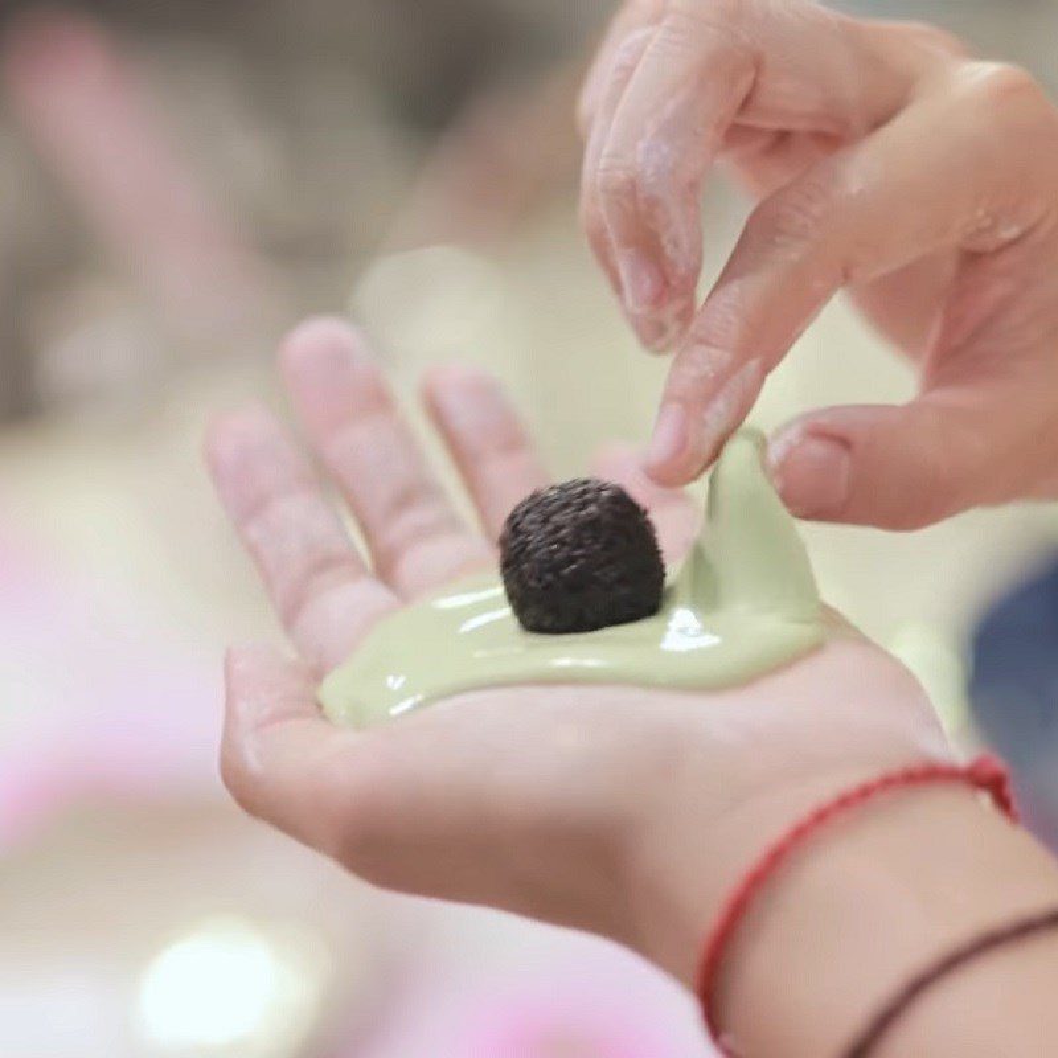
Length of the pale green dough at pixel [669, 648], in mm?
88

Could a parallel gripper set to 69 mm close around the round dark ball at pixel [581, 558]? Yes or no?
Yes

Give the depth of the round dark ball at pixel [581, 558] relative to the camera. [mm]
420

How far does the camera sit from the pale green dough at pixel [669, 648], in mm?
404

